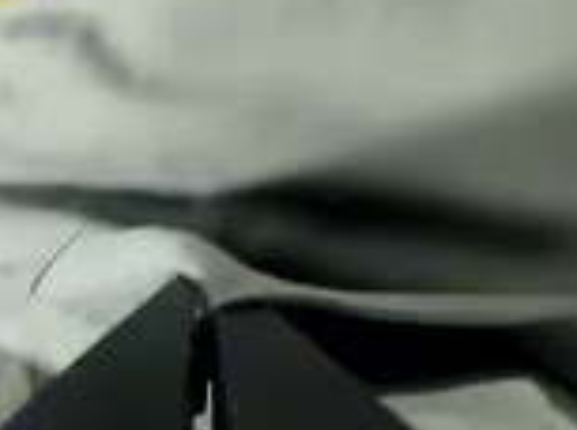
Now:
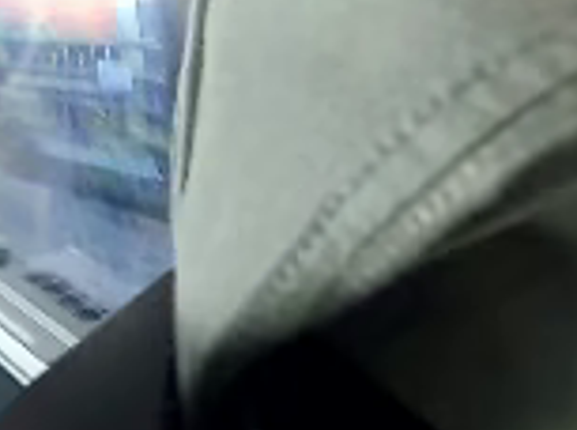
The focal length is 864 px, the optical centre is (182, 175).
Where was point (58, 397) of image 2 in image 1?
on the gripper
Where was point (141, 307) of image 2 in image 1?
on the gripper
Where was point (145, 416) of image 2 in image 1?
on the gripper
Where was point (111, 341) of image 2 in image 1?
on the gripper
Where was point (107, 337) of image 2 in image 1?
on the gripper
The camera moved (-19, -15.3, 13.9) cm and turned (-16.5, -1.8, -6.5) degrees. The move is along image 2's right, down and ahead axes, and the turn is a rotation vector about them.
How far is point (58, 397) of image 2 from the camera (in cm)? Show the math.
In image 1: it moves with the camera, so can't triangulate
Estimated depth ≈ 11.0 cm
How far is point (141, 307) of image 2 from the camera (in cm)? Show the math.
In image 1: it moves with the camera, so can't triangulate
Estimated depth ≈ 14.3 cm
